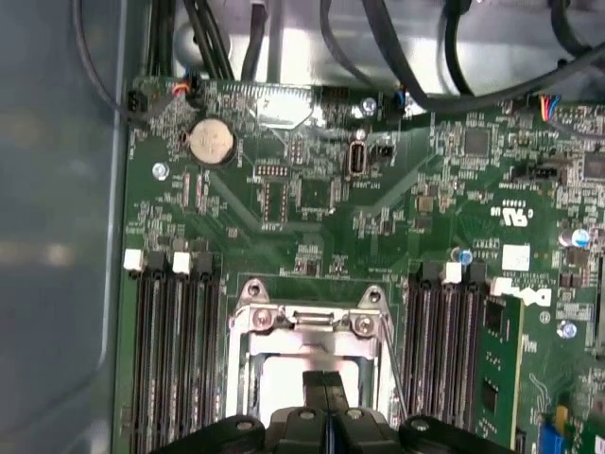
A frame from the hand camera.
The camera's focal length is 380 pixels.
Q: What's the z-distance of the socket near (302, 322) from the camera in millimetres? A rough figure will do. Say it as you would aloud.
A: One hundred sixty-eight millimetres.
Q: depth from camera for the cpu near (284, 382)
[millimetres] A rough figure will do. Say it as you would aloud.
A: One hundred sixty-six millimetres.
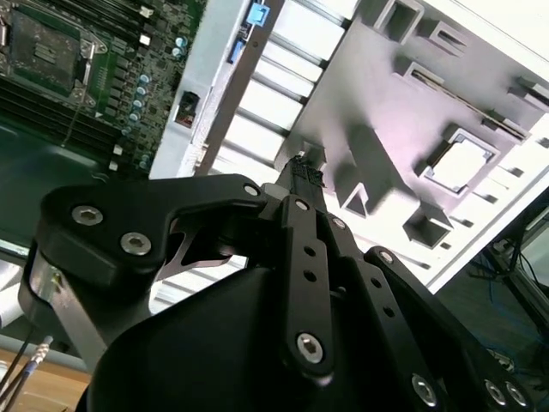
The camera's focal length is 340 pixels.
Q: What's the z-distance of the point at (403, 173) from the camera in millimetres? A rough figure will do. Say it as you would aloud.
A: Three hundred eighty-one millimetres.
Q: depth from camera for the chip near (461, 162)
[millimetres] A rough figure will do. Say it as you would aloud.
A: Three hundred fifty-four millimetres.
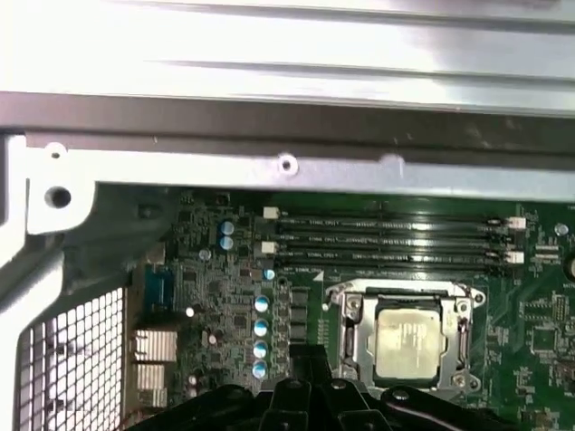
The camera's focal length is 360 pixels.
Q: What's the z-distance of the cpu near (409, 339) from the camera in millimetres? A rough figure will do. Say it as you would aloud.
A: Two hundred twenty millimetres.
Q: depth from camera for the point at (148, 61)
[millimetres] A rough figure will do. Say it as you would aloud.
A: Two hundred forty-seven millimetres.
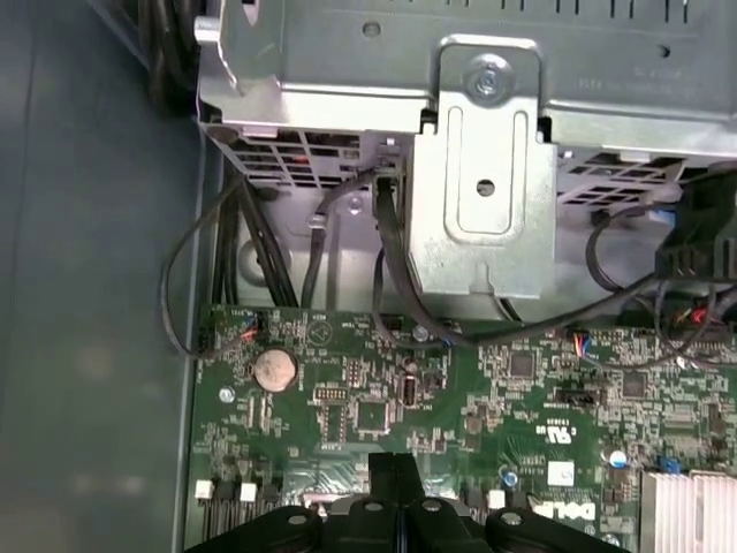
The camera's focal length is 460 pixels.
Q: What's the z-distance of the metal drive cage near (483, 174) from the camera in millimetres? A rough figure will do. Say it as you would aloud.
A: One hundred fifty millimetres.
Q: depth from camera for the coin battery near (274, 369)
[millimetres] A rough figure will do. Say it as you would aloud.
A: Two hundred twenty-one millimetres.
